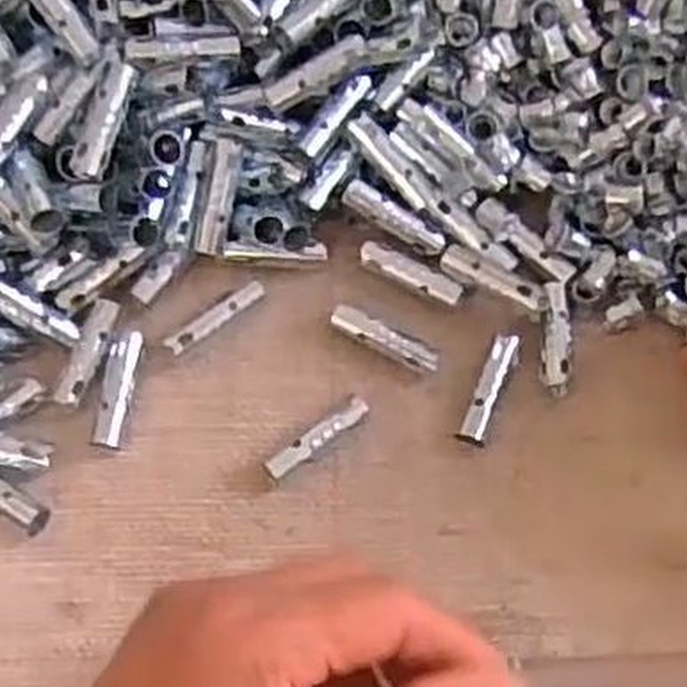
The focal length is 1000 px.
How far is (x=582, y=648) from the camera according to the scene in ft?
0.962

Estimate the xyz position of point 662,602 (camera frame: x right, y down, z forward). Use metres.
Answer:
(0.096, 0.078, 0.296)

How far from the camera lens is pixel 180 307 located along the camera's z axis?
345 mm

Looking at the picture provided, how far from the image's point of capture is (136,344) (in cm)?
33.5

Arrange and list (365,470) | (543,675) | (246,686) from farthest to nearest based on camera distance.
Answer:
(365,470) > (543,675) > (246,686)

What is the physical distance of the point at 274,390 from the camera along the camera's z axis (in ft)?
1.102

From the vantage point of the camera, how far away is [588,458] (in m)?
0.323

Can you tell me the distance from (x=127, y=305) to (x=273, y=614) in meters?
0.152

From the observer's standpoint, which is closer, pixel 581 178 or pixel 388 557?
pixel 388 557

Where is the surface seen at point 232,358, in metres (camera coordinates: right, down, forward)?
(-0.038, 0.005, 0.339)

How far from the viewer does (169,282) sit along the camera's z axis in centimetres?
34.5

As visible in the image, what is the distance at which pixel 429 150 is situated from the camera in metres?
0.352

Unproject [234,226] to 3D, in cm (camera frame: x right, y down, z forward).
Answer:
(-3.7, -4.0, 34.2)

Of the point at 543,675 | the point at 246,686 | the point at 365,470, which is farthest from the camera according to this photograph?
the point at 365,470

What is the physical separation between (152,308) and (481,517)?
0.131 meters

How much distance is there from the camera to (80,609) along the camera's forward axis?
0.311 meters

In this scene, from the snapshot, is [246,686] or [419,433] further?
[419,433]

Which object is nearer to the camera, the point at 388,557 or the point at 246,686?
the point at 246,686

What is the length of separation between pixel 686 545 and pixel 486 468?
66 mm

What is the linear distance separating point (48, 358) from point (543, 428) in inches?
6.60

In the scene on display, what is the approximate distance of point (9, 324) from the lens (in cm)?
33.9

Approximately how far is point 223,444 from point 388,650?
0.113 m
